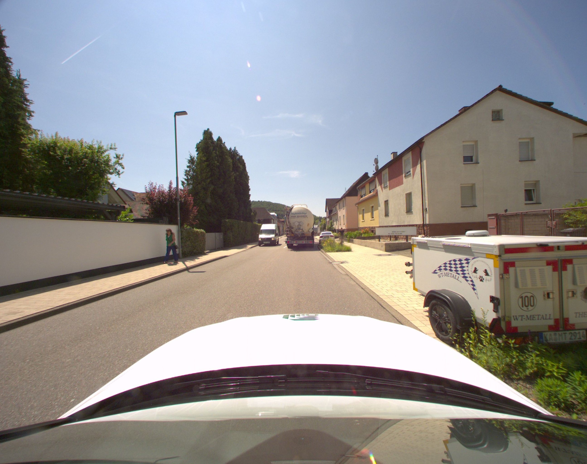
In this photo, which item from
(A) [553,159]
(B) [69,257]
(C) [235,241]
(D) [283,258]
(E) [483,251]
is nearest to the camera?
(E) [483,251]

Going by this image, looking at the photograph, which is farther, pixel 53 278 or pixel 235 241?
pixel 235 241

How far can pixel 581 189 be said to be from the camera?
14.7 metres

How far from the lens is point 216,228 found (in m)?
25.8

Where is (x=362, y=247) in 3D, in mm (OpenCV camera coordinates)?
(5158, 1331, 17334)

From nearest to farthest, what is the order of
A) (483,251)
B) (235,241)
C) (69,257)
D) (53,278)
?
(483,251) → (53,278) → (69,257) → (235,241)

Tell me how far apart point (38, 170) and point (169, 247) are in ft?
29.8

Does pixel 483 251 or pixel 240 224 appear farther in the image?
pixel 240 224

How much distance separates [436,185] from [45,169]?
2360 centimetres

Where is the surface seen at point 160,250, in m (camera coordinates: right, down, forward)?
(-6.78, 0.98, 10.86)

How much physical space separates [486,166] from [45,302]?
67.5 feet

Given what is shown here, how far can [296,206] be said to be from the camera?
60.7 ft

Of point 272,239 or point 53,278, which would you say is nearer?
point 53,278

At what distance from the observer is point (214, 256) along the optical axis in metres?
13.9

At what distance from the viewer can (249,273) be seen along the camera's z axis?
829cm

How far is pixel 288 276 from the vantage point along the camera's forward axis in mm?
7571

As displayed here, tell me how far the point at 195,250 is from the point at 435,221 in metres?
15.7

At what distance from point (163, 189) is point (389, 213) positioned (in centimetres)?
1792

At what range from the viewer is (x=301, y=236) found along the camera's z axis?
60.9 feet

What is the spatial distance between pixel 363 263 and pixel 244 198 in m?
25.0

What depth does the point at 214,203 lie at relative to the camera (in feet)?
74.5

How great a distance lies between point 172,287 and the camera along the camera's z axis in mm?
6333

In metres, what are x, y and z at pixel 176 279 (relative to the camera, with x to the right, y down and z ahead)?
(-4.25, 1.67, 7.70)
